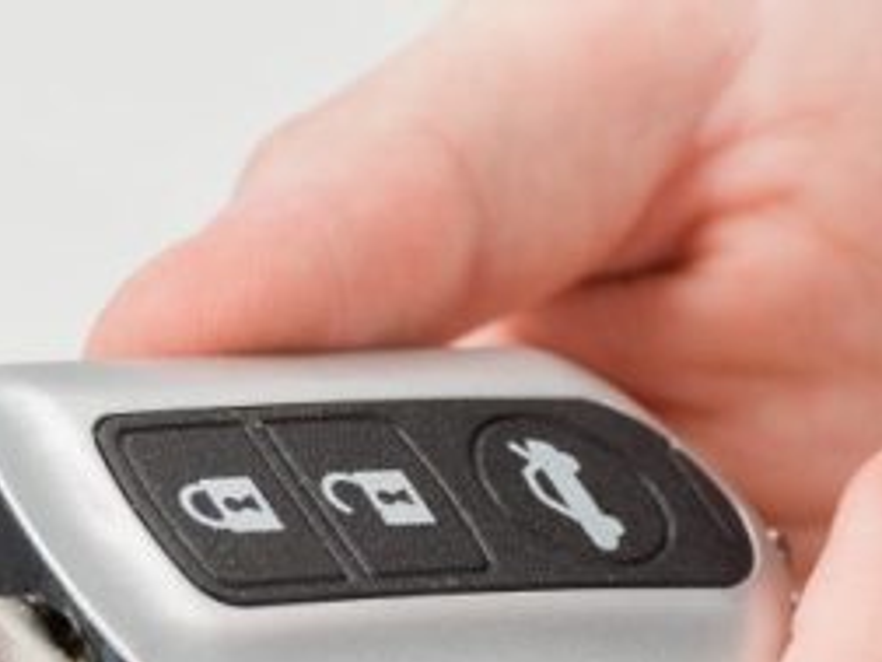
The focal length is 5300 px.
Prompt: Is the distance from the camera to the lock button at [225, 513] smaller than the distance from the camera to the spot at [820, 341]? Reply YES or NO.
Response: YES

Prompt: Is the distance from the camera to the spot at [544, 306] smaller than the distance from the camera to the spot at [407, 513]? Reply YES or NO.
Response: NO

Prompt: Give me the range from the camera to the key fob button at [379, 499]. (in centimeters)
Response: 39.7 centimetres

